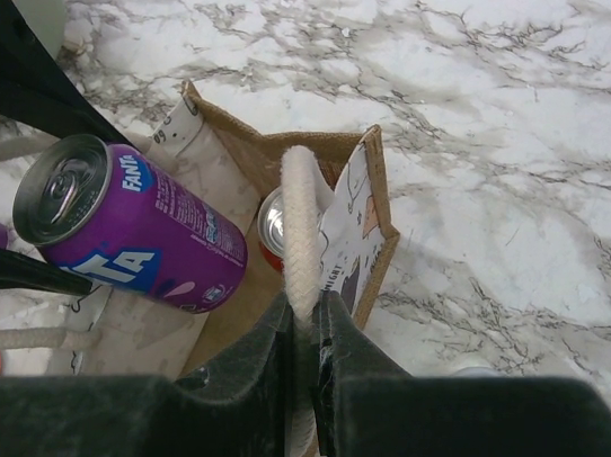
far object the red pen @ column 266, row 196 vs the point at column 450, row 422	no red pen in this image
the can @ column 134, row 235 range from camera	19.9 centimetres
